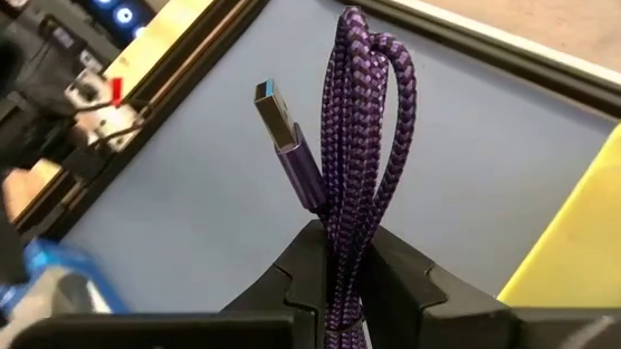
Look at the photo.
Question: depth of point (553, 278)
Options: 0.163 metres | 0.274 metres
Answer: 0.274 metres

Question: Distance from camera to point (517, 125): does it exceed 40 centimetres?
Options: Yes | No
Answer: No

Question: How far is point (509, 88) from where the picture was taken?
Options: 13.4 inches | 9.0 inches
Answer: 13.4 inches

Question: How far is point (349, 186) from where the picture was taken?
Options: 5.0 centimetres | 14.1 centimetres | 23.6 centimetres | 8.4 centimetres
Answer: 8.4 centimetres

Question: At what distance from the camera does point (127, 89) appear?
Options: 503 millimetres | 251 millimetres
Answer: 503 millimetres

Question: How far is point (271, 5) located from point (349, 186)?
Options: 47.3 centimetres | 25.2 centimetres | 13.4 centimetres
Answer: 47.3 centimetres

